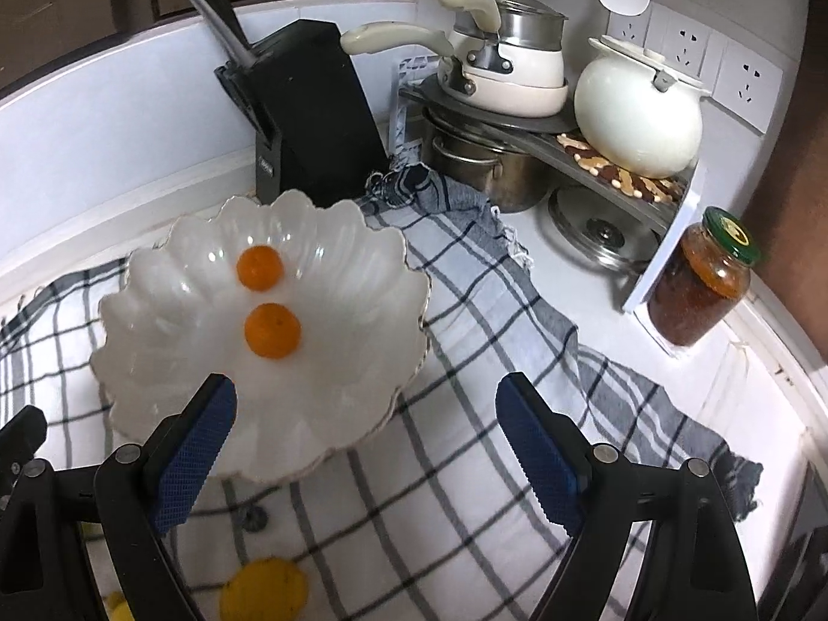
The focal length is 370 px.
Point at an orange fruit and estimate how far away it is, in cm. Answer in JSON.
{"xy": [271, 328], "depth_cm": 29.1}
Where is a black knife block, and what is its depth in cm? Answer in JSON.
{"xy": [301, 96], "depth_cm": 34.4}
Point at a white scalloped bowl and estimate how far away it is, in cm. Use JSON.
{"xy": [175, 320], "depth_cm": 32.5}
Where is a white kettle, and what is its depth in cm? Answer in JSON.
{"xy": [635, 106], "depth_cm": 26.3}
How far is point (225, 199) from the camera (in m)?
0.486
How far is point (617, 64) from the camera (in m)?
0.261
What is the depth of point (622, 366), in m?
0.283
